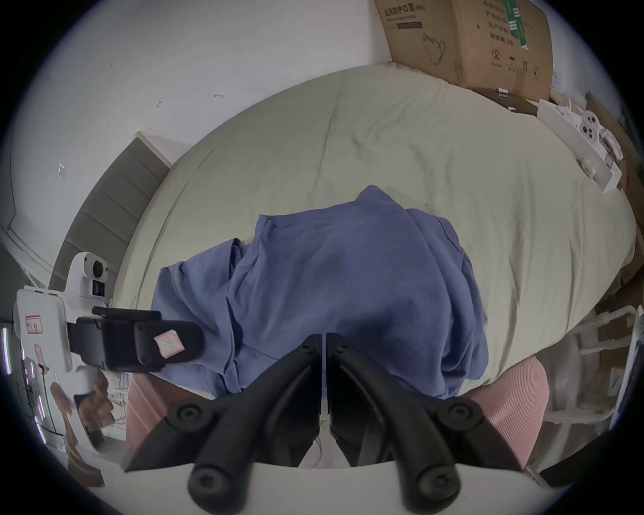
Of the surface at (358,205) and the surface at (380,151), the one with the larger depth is the surface at (380,151).
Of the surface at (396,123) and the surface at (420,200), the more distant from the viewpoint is the surface at (396,123).
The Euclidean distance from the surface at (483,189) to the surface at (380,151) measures 15.3 cm.
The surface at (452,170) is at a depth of 19.0 cm.
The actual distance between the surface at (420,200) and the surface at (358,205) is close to 7.2 cm.
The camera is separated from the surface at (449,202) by 17.5 cm.
